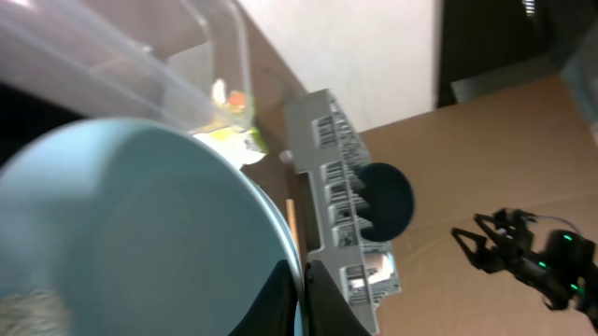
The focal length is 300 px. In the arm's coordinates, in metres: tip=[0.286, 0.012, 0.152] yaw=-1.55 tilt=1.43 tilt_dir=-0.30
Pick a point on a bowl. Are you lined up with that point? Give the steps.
Bowl: pixel (131, 232)
Where the gripper would land, going straight down: (82, 314)
Error right in the image ≈ -0.008 m (measured parallel to the ground, though from here the point appears right of the landing spot)
Error up in the image ≈ 0.029 m
Image right, in the arm's axes = (cos(yaw), sin(yaw)) = (cos(-1.55), sin(-1.55)) = (0.021, -1.000)
Image up, in the arm's axes = (-sin(yaw), cos(yaw)) = (1.000, 0.021)
Move = error right × image right + error up × image up = -0.008 × (0.021, -1.000) + 0.029 × (1.000, 0.021) = (0.029, 0.009) m
Goal = tip + move = (0.286, 0.012) + (0.029, 0.009) = (0.315, 0.021) m
Length of the move = √(0.029² + 0.009²) = 0.030 m
Lined up (within 0.02 m)? 0.030 ≥ 0.02, so no
